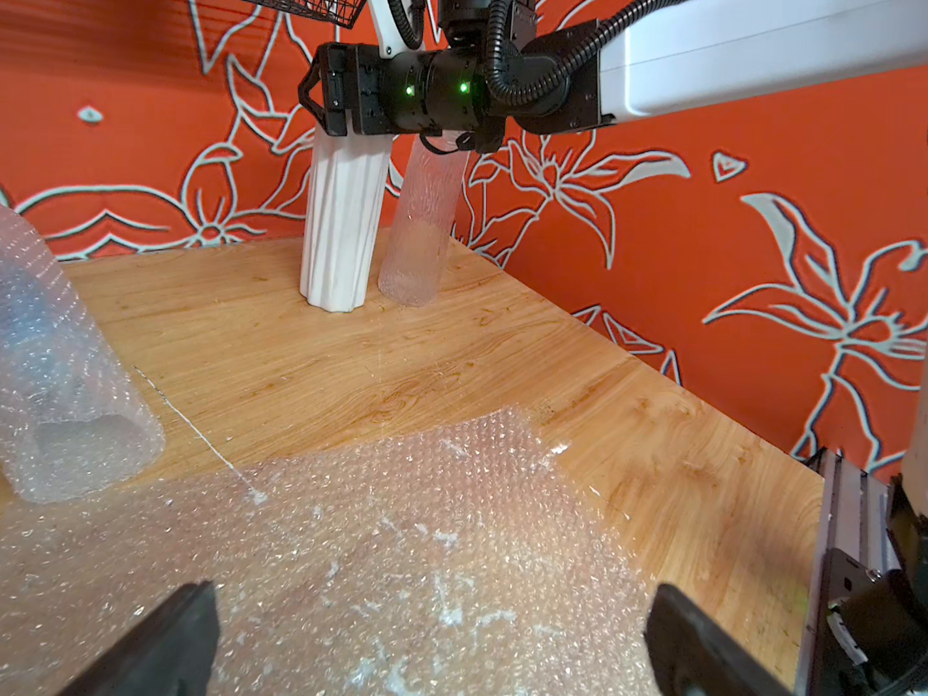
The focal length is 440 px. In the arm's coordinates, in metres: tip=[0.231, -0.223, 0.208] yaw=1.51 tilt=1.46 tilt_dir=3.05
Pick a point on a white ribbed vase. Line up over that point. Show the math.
White ribbed vase: pixel (343, 228)
Going straight down, the gripper lands: below the picture
Error right in the picture ~ -0.082 m
Error up in the picture ~ 0.423 m
Picture right, in the arm's axes = (cos(yaw), sin(yaw)) = (cos(1.51), sin(1.51)) = (0.061, 0.998)
Picture up, in the arm's axes = (-sin(yaw), cos(yaw)) = (-0.998, 0.061)
Move = error right * picture right + error up * picture up = -0.082 * (0.061, 0.998) + 0.423 * (-0.998, 0.061) = (-0.427, -0.056) m
Goal = tip + move = (0.231, -0.223) + (-0.427, -0.056) = (-0.196, -0.279) m
Distance to move = sqrt((-0.427)**2 + (-0.056)**2) = 0.431 m
Lined up before the move (within 0.02 m)? 0.431 >= 0.02, so no
